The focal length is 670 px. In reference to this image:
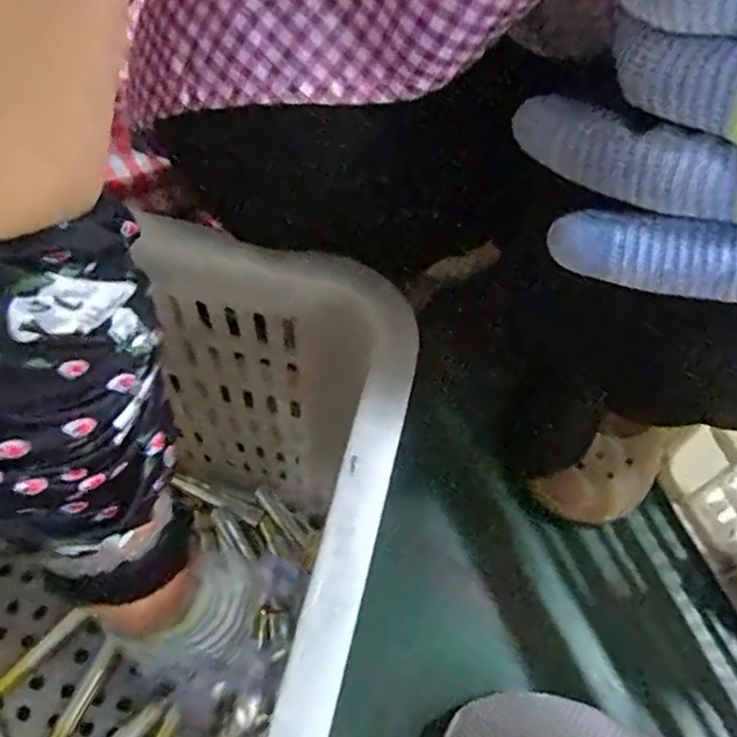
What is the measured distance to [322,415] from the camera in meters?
0.389

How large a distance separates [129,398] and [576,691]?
15.94 inches

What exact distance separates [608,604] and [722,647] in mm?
96

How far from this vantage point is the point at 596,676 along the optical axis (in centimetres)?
48.7

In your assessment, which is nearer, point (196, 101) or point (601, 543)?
point (196, 101)

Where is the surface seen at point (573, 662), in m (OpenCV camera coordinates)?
(0.154, 0.221, 0.493)

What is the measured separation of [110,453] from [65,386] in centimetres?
3.1

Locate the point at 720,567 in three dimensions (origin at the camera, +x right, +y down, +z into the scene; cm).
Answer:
(28.4, 16.1, 53.5)

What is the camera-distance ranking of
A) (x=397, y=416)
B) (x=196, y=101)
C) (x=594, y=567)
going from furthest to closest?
(x=594, y=567)
(x=397, y=416)
(x=196, y=101)

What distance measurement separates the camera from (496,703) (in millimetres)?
468

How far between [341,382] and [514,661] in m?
0.280

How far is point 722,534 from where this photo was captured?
53.2 centimetres

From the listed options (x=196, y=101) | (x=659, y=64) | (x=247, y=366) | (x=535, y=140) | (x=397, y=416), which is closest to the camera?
(x=659, y=64)

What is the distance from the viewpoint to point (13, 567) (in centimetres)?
49.7

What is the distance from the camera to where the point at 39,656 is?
45.3cm

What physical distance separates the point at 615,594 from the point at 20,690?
0.443 meters

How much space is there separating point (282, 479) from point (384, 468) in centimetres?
26.7

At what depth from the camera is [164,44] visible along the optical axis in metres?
0.231

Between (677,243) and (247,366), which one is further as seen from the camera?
(247,366)

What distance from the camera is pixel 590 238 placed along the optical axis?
190mm

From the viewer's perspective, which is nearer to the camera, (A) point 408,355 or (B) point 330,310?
(A) point 408,355

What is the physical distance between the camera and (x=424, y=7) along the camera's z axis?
193mm

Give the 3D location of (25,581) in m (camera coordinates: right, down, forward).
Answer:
(-0.255, 0.158, 0.492)
